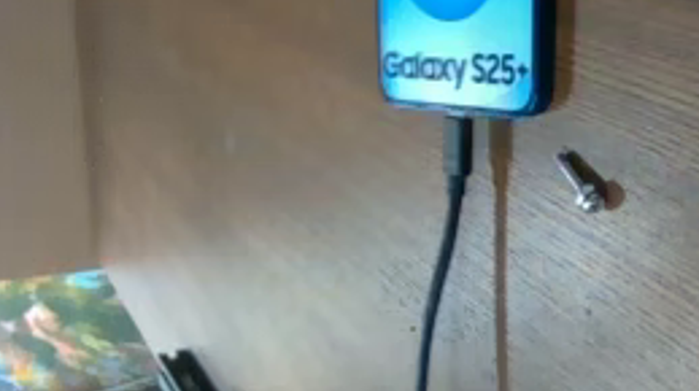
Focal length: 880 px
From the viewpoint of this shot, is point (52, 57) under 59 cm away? no
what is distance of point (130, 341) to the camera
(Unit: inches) 106.8 in
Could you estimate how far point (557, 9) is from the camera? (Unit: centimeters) 24.5 cm
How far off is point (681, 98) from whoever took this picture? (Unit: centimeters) 20.4 cm
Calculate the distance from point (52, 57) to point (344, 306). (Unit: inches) 24.3 in
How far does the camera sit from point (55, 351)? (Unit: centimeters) 264.7 cm
